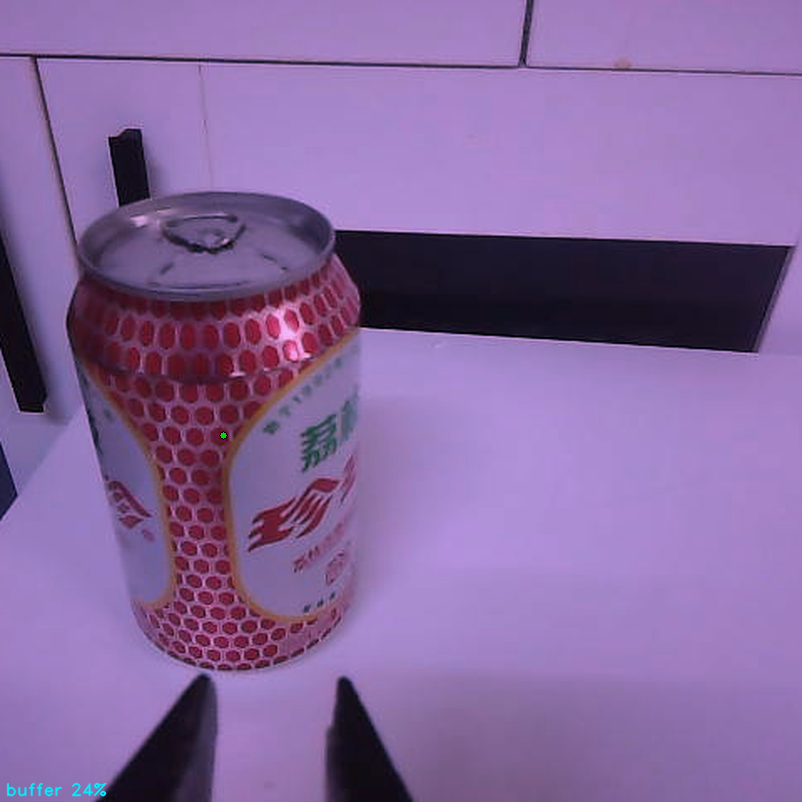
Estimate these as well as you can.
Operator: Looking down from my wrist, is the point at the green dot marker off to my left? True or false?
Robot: true
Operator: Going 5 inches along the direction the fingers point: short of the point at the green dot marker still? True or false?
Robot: false
